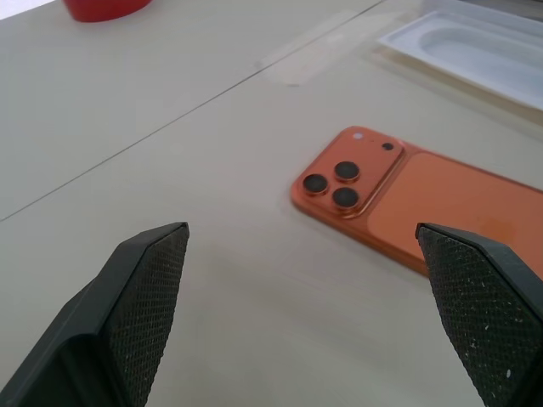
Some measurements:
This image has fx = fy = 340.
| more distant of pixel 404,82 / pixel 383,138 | pixel 404,82 |
